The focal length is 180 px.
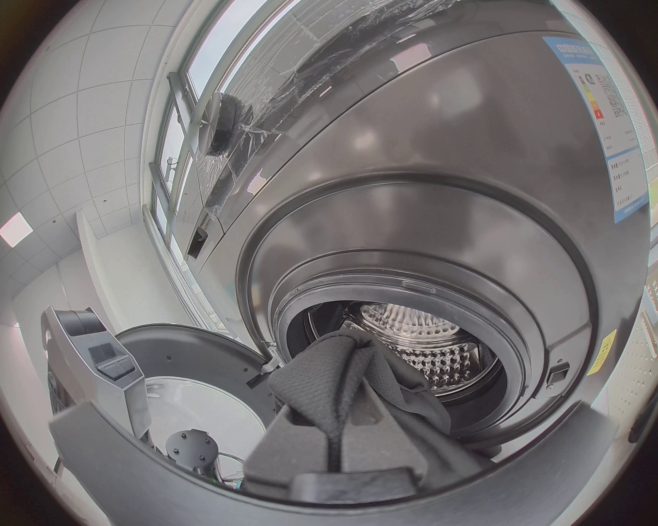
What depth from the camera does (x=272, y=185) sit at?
12.5 cm

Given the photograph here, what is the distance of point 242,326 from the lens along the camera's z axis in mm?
296

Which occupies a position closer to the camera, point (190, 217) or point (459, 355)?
point (190, 217)

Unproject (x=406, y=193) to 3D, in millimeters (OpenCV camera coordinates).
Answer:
(42, -38, 90)

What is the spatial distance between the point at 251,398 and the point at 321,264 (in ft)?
0.941

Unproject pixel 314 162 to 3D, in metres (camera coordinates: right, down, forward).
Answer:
(-0.009, -0.063, 0.102)

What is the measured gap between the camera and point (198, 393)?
8.14 inches

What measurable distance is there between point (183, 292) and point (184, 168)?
7.397 feet

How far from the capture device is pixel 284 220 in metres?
0.141

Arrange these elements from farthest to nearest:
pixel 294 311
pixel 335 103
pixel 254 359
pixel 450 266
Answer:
pixel 254 359 → pixel 294 311 → pixel 450 266 → pixel 335 103

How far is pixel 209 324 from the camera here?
281.1 centimetres

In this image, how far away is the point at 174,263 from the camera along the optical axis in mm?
2689

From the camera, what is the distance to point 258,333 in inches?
11.18

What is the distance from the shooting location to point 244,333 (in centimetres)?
30.7

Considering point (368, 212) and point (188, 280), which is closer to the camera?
point (368, 212)

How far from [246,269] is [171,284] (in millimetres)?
3784

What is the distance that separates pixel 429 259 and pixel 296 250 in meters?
0.105

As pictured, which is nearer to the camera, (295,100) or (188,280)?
(295,100)

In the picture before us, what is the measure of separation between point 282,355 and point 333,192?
26.8cm

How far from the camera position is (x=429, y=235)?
0.314 feet

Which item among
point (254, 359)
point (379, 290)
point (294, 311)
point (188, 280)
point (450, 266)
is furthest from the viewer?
point (188, 280)

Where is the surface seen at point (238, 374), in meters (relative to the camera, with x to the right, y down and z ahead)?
(-0.151, 0.186, 0.246)

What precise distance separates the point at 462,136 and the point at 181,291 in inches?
149.58
